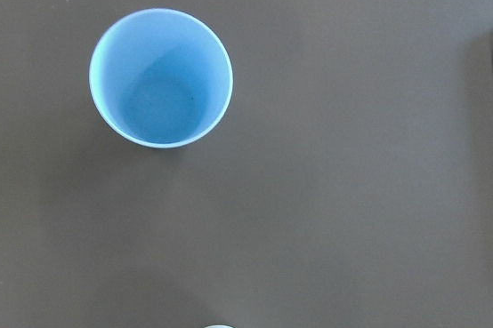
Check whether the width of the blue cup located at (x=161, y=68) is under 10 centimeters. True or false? true
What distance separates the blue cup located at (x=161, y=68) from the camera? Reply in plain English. The blue cup located at (x=161, y=68) is at a depth of 29.3 centimeters.
